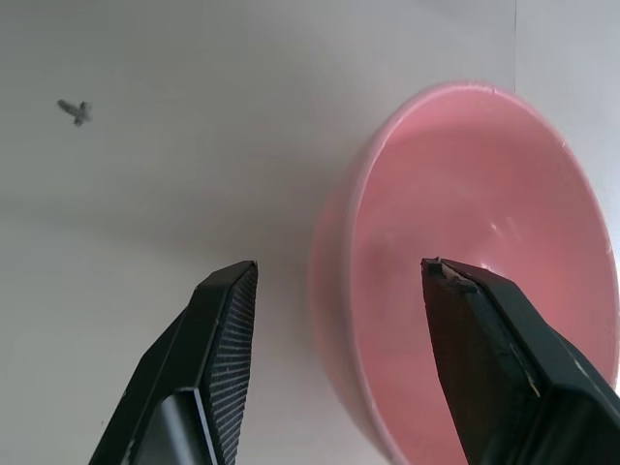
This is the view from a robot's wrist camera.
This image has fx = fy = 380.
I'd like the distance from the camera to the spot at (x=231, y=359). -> Its depth is about 7.1 centimeters.
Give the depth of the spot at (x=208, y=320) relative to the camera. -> Estimated at 6.9 centimeters.
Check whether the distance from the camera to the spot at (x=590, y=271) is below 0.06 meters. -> No
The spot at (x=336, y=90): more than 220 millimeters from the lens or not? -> No
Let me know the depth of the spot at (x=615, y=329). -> That's 13.5 centimeters.
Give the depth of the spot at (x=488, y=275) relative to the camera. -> Somewhere near 7.8 centimeters.
